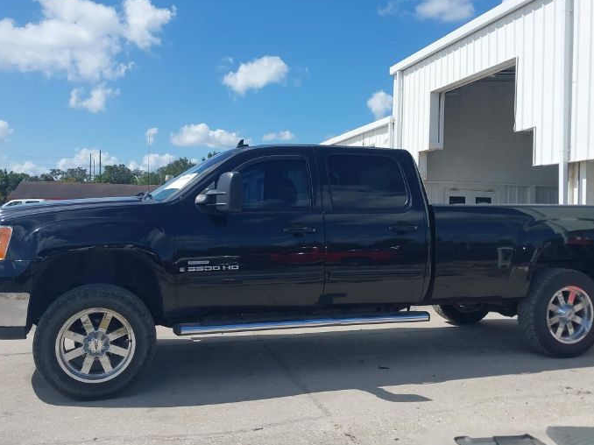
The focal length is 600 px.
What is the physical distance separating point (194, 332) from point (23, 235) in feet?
5.22

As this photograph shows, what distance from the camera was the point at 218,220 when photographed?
532 centimetres

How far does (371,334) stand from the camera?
7537 millimetres

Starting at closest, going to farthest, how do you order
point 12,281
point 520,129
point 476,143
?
point 12,281 → point 520,129 → point 476,143

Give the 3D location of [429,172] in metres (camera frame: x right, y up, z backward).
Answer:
(3.91, 1.48, -17.64)

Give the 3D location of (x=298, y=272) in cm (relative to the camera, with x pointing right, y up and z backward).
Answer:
(1, -45, -546)

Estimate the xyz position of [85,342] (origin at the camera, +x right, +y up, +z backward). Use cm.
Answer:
(-173, -98, -502)

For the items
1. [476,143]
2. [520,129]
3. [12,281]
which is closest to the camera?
[12,281]

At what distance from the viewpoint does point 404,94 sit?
55.2 ft

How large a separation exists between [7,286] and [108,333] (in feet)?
2.85

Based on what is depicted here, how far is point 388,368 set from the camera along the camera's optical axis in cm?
598

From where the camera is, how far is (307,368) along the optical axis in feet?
19.6

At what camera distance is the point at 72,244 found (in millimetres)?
4984

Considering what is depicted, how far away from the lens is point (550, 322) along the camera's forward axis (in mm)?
6222

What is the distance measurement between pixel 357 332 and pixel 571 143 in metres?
6.32

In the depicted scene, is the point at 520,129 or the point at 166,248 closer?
the point at 166,248

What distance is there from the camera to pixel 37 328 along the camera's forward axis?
4957mm

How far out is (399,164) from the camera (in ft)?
19.7

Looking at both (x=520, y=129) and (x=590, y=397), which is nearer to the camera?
(x=590, y=397)

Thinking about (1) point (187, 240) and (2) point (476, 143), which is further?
(2) point (476, 143)

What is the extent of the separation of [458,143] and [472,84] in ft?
5.72

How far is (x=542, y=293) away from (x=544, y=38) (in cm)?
742

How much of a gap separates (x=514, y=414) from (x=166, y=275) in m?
3.03
